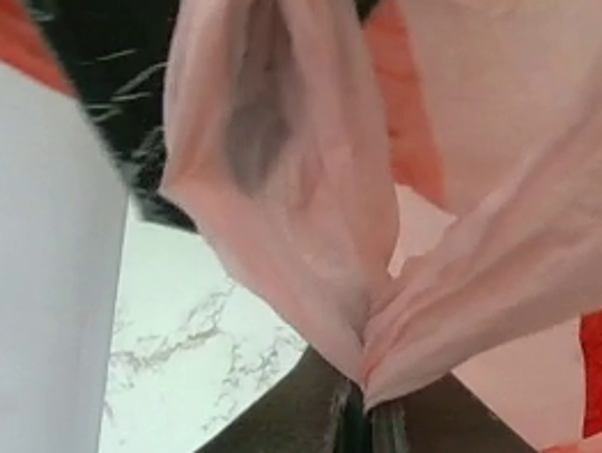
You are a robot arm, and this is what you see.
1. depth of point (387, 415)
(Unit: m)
About 0.095 m.
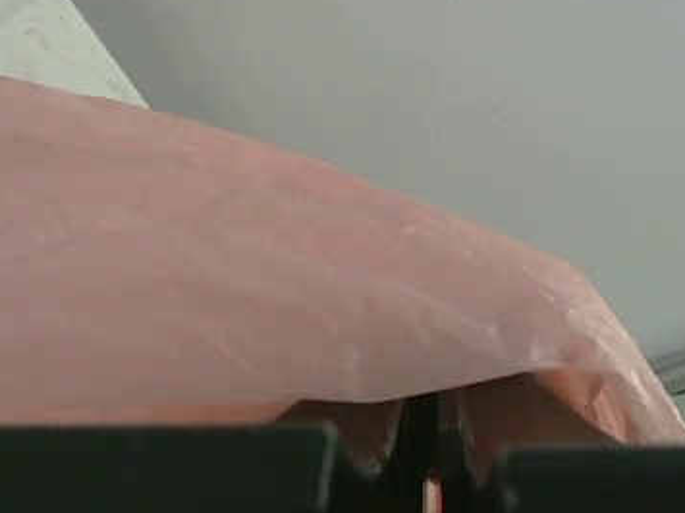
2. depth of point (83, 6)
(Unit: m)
About 0.639 m.
